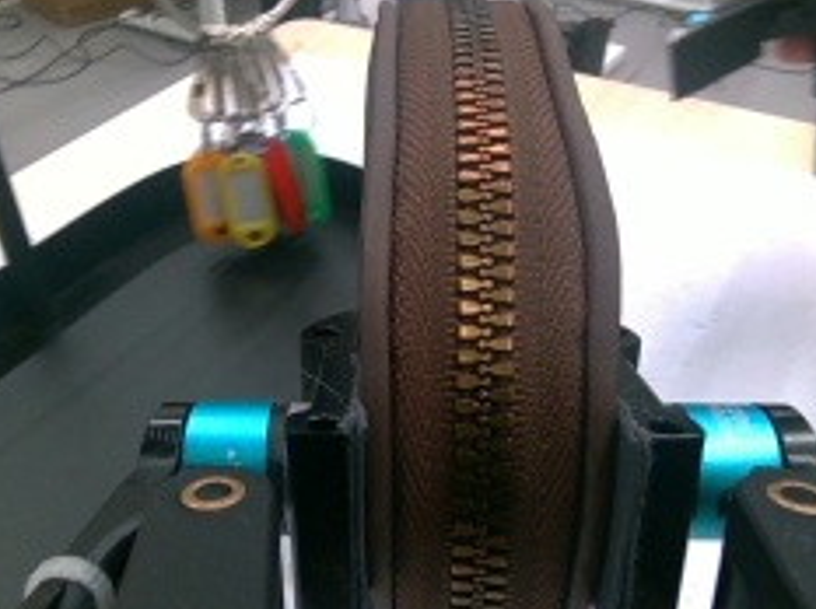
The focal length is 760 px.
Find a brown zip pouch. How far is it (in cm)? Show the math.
Pixel: (485, 222)
Edge pixels: (363, 356), (618, 361)
Apparent size = √((618 - 363)² + (361 - 356)²) = 255 px
True size ≈ 2.8 cm
Distance = focal length × true size / apparent size = 760 × 2.8 / 255 = 8.3 cm
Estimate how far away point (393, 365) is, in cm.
8.1
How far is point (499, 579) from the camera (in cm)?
8.5
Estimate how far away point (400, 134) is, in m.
0.087
